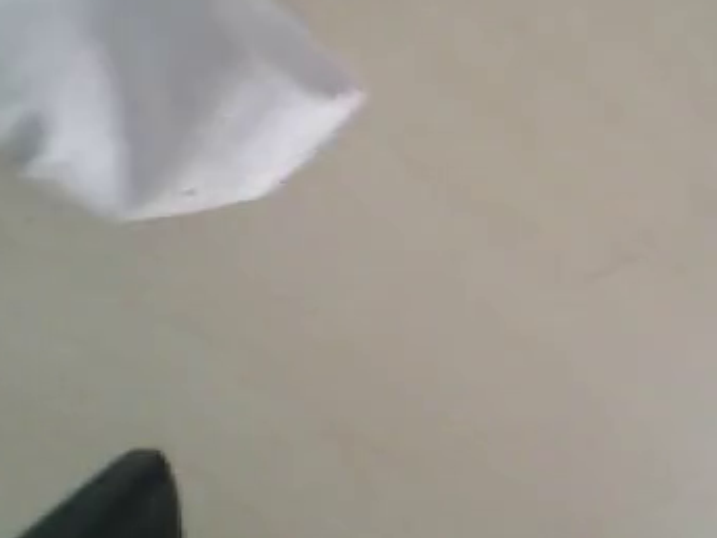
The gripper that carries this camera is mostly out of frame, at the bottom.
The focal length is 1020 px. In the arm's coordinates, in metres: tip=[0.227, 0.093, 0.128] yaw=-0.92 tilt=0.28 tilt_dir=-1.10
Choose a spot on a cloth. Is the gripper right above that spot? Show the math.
Cloth: at (38, 3)
Spot straight below the gripper: (334, 150)
Offset right in the picture ≈ -0.058 m
Offset up in the picture ≈ 0.036 m
Picture right, in the arm's axes = (cos(yaw), sin(yaw)) = (cos(-0.92), sin(-0.92)) = (0.606, -0.796)
Picture up, in the arm's axes = (-sin(yaw), cos(yaw)) = (0.796, 0.606)
Move = offset right × picture right + offset up × picture up = -0.058 × (0.606, -0.796) + 0.036 × (0.796, 0.606) = (-0.006, 0.068) m
Goal = tip + move = (0.227, 0.093) + (-0.006, 0.068) = (0.221, 0.161) m
Distance to move = √((-0.006)² + 0.068²) = 0.068 m
Lined up (within 0.02 m)? 0.068 ≥ 0.02, so no
